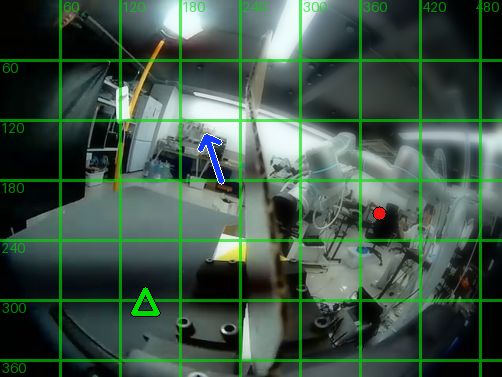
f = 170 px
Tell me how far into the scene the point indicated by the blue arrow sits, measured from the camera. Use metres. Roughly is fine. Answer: 4.5 meters
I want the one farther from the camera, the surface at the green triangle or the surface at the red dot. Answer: the surface at the red dot
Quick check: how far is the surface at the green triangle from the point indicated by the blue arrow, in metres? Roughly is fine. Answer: 4.8 meters
